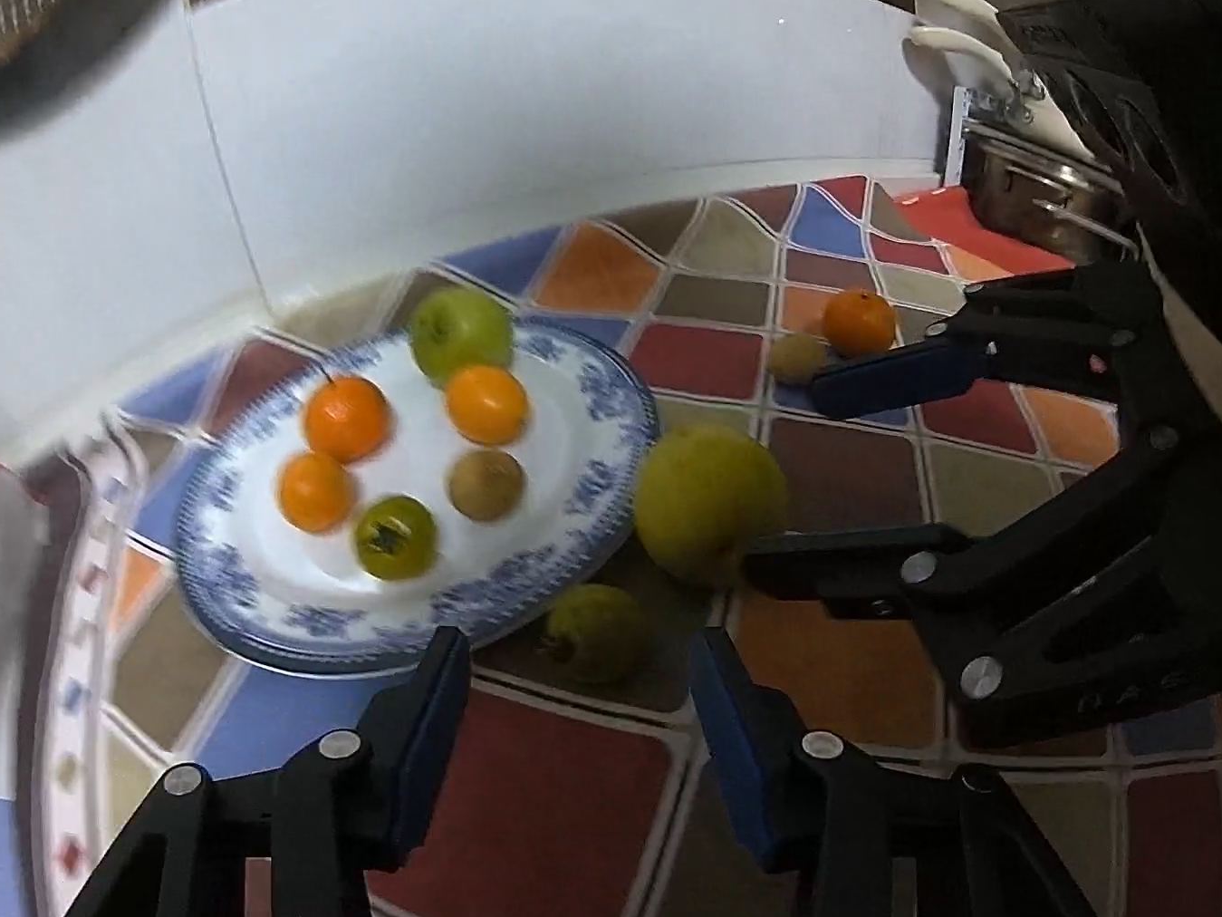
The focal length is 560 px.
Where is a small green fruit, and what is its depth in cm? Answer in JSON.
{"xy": [595, 632], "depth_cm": 14.5}
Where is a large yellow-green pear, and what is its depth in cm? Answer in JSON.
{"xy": [708, 504], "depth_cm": 15.0}
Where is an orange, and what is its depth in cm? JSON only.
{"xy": [858, 320], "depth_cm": 24.9}
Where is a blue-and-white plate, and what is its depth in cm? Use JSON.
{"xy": [586, 508], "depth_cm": 19.2}
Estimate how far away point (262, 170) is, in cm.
23.7
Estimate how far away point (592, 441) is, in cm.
22.1
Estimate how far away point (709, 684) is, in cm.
10.0
